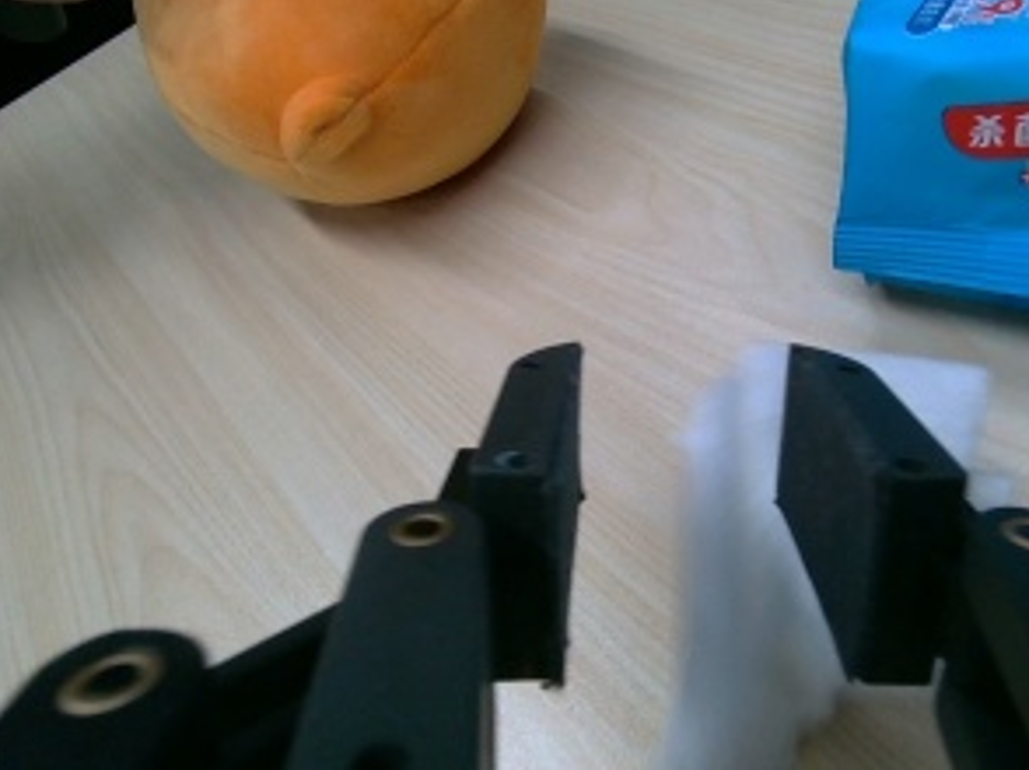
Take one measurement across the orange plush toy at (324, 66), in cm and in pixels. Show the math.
Actual size ≈ 12.3 cm
Edges: (148, 66), (533, 66)
Size in pixels = 533 - 148 = 385 px
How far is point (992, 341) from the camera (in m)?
0.171
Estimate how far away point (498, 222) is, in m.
0.254
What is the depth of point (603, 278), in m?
0.222
